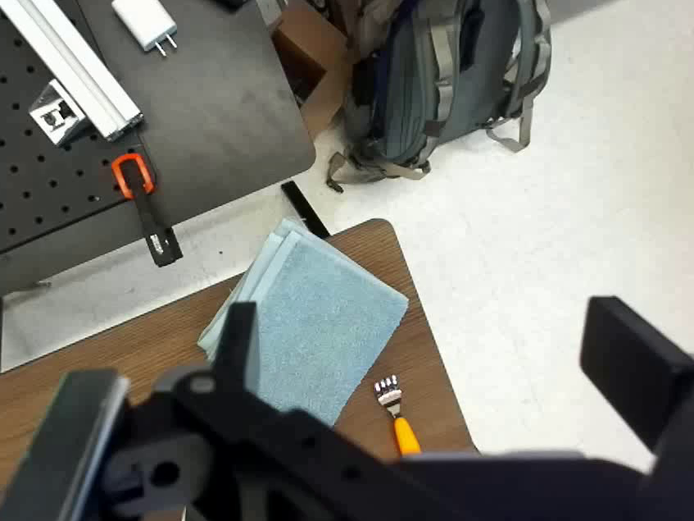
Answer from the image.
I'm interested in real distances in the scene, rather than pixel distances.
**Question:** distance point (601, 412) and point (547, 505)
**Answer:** 1740 millimetres

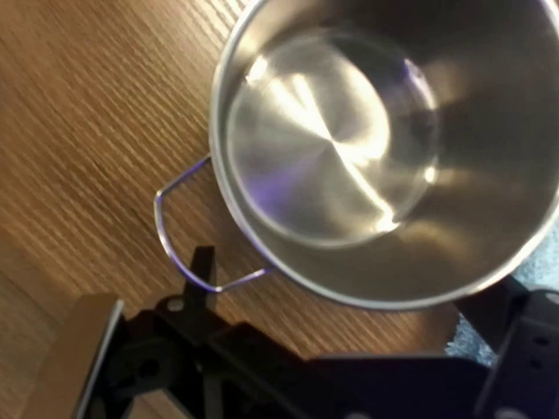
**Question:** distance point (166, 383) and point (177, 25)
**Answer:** 128 millimetres

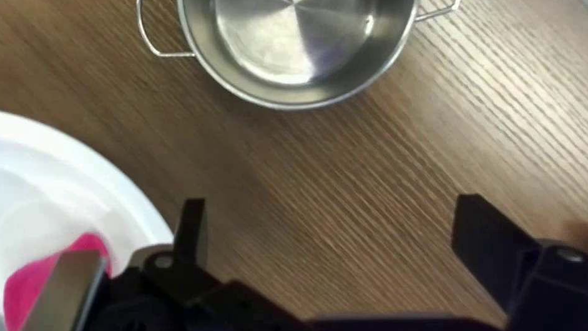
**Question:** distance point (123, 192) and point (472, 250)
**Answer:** 152 millimetres

